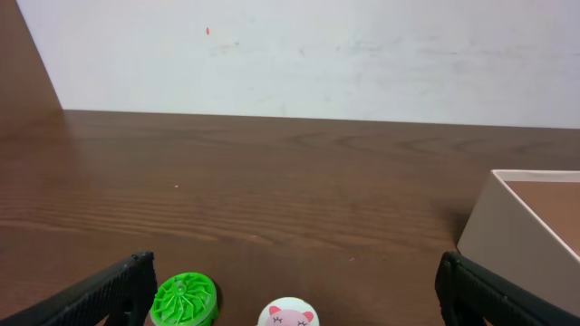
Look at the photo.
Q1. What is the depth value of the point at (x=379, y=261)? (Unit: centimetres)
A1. around 30.3 cm

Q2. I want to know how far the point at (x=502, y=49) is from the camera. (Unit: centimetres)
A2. around 51.8 cm

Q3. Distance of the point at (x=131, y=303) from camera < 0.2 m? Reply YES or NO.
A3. YES

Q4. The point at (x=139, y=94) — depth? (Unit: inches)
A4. around 24.1 in

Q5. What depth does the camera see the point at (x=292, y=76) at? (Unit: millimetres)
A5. around 569 mm

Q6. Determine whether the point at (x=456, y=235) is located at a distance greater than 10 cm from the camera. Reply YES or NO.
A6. YES

